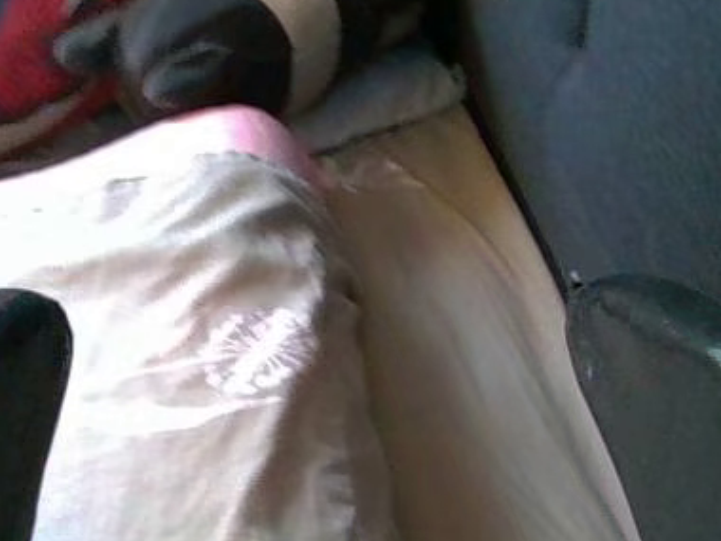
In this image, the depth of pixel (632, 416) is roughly 9 cm.
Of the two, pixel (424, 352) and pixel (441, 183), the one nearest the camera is pixel (424, 352).
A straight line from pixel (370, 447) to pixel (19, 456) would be 31 cm long.
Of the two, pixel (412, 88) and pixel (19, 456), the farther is pixel (412, 88).
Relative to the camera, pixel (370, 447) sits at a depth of 38 cm.
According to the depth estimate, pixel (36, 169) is 71 cm from the camera.
